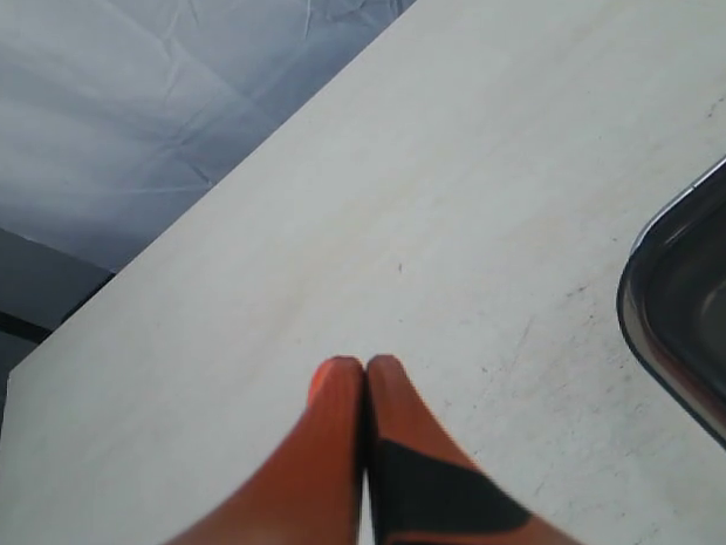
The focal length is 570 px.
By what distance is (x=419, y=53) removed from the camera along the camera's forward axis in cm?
47.8

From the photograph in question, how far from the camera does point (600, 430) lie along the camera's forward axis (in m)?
0.278

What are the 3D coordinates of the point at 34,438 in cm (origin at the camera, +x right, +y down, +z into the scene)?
(-32.4, 16.4, 58.0)

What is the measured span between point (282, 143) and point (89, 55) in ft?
0.618

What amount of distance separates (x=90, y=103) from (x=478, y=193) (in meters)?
0.397

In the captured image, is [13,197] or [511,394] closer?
[511,394]

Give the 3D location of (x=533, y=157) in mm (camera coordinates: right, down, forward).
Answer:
(108, -73, 364)

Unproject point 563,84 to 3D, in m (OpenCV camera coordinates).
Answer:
(0.131, -0.122, 0.375)

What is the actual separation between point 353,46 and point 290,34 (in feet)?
0.220

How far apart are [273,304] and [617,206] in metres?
0.257

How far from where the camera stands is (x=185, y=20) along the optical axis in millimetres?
520

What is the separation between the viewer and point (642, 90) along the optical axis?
339 millimetres

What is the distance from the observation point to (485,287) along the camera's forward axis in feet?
1.135

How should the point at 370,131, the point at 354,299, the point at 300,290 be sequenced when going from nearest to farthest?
the point at 354,299 < the point at 300,290 < the point at 370,131

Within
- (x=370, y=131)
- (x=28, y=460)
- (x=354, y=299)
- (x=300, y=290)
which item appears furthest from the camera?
(x=28, y=460)

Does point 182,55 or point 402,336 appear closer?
point 402,336

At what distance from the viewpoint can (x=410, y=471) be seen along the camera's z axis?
3.03 inches

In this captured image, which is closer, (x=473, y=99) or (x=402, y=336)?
(x=402, y=336)

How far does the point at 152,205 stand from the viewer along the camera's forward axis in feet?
2.204

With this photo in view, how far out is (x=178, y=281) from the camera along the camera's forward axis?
54.7 cm

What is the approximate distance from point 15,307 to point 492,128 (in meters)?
0.633

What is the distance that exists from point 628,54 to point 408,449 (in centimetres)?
35.3

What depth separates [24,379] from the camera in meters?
0.650
